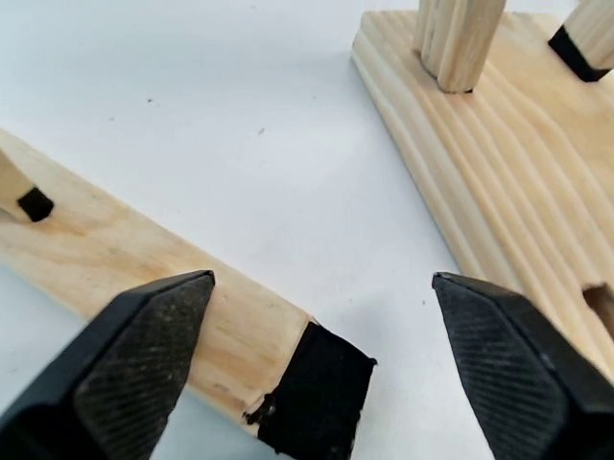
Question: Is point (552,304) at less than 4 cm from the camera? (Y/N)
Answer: N.

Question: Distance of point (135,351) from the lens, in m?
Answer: It's roughly 0.061 m from the lens.

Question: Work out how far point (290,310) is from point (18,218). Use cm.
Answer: Roughly 9.6 cm in a straight line.

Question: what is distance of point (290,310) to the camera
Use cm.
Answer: 10.4 cm or so.

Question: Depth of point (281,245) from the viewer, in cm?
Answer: Around 12.3 cm.

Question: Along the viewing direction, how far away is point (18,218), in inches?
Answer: It's about 3.8 in away.

